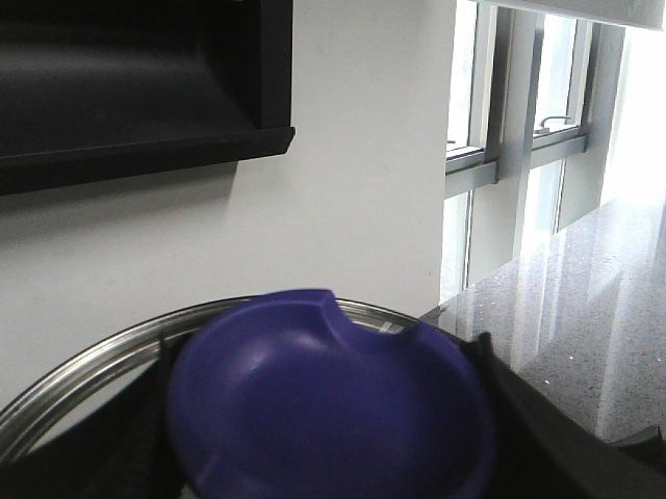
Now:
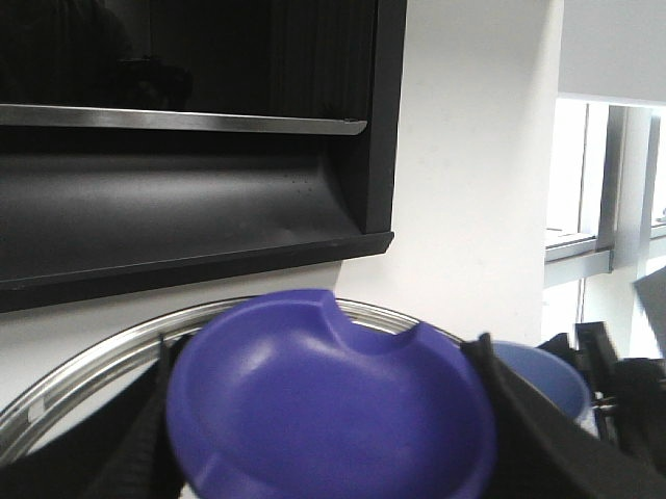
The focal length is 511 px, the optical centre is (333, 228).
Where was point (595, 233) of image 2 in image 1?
[483, 145]
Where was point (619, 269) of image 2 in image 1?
[504, 180]
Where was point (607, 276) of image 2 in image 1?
[493, 186]
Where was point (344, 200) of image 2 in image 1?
[233, 88]
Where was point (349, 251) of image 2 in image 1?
[243, 149]
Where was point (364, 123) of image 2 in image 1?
out of view
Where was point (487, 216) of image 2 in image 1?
[391, 117]
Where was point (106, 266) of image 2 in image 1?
out of view
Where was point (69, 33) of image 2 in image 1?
out of view
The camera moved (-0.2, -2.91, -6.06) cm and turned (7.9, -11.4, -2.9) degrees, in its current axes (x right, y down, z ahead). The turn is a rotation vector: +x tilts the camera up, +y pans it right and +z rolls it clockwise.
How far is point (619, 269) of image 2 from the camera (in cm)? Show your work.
Match in image 1: (504, 180)
Lens distortion: small
Corrected for the turn = (504, 180) rotated by (-7.9, 11.4, 2.9) degrees = (627, 262)
Parallax in x = 627 - 619 = 8 px, too small to triangulate
Depth ~ 163.1 cm
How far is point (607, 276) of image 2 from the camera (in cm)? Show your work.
Match in image 1: (493, 186)
Lens distortion: small
Corrected for the turn = (493, 186) rotated by (-7.9, 11.4, 2.9) degrees = (614, 268)
Parallax in y = 268 - 276 = -8 px, too small to triangulate
Depth ~ 165.7 cm
